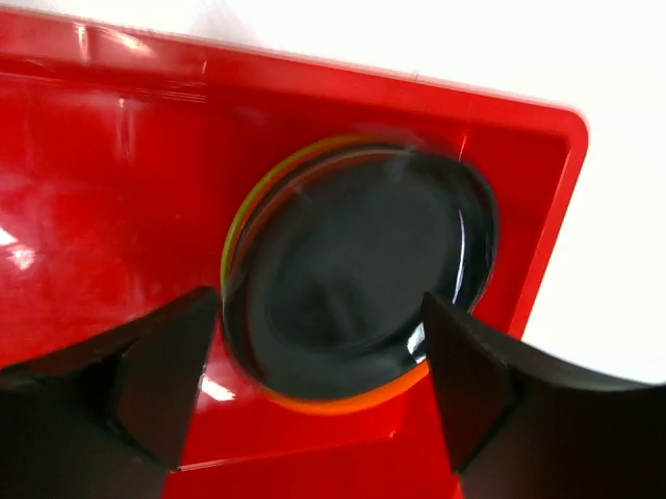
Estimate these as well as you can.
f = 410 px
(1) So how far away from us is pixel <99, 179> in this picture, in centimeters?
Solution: around 20.1 cm
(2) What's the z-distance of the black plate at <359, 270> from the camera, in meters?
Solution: around 0.210 m
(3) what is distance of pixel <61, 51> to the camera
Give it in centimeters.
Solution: around 12.1 cm
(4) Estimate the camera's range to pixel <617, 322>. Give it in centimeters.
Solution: around 39.6 cm
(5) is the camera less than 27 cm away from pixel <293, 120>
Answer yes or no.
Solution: yes
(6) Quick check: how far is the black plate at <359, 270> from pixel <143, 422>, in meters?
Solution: around 0.133 m
